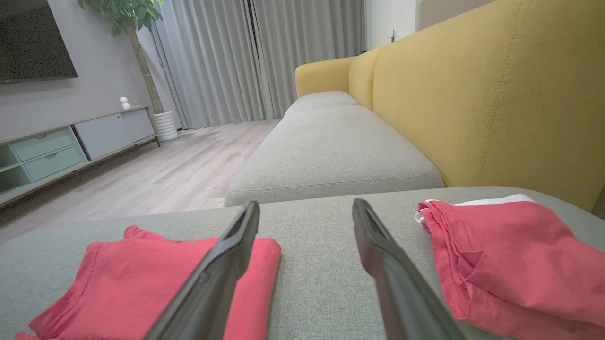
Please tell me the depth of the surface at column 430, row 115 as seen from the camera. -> 25.4 inches
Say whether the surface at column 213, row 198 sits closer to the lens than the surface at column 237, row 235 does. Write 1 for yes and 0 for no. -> 0
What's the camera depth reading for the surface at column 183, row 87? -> 140.9 inches
